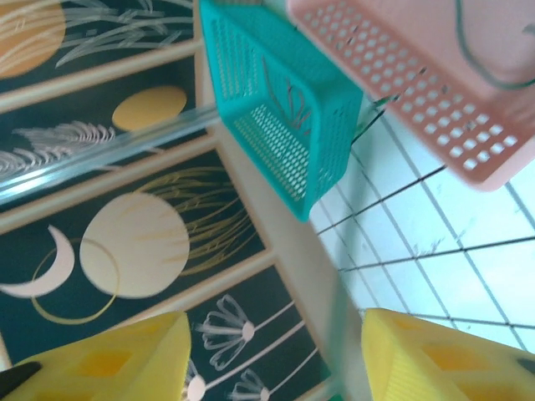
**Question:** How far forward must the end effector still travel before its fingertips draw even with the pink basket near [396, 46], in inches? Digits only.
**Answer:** 12.1

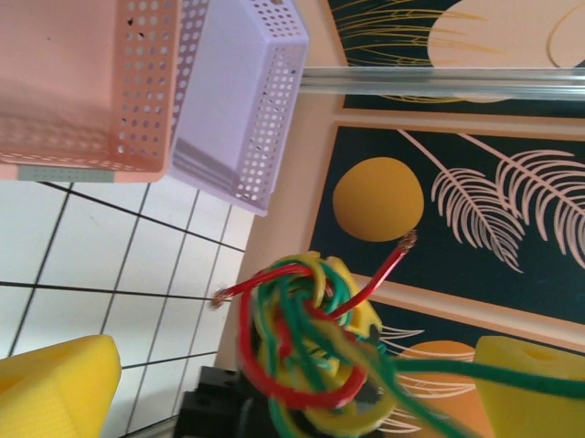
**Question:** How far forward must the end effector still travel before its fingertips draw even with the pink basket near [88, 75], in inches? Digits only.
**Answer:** 12.7

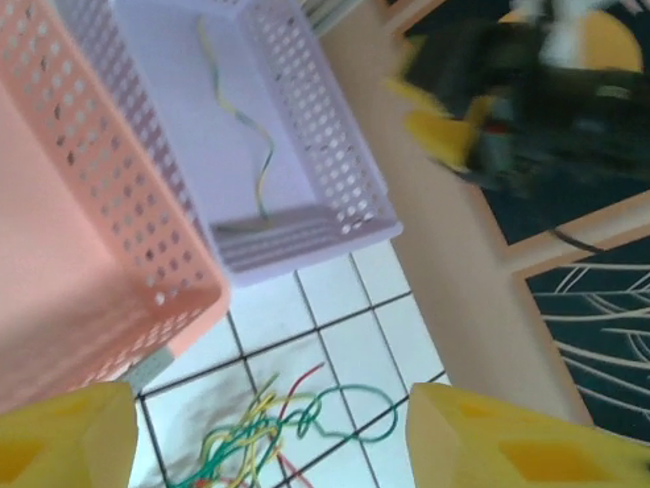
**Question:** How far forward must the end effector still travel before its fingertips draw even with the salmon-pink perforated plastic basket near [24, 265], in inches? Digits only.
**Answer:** 8.6

